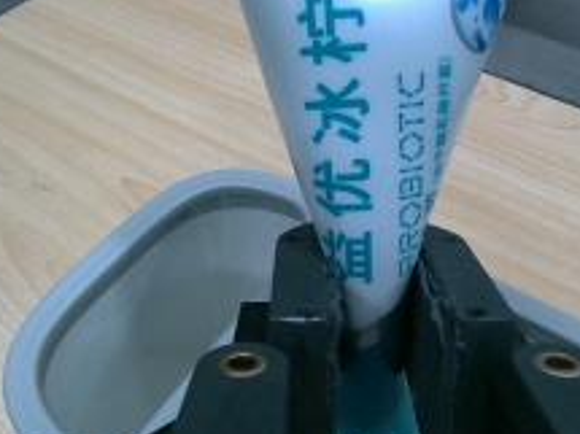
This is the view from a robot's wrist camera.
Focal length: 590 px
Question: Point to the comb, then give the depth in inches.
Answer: I don't see a comb.

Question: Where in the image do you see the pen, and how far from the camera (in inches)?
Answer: The camera can't see the pen from here.

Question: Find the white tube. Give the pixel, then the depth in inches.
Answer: (370, 60), 3 inches

